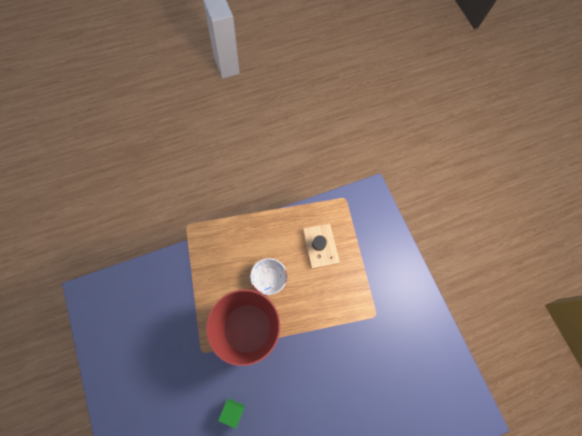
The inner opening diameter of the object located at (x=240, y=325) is 16.5 cm.
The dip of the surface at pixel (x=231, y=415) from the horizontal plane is 0 degrees.
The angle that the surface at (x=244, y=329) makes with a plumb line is 90 degrees.
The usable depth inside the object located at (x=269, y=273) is 3.9 cm.
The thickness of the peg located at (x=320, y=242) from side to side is 4.1 cm.
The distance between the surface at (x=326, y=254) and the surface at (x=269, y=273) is 17.4 cm.
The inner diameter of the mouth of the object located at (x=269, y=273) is 9.5 cm.
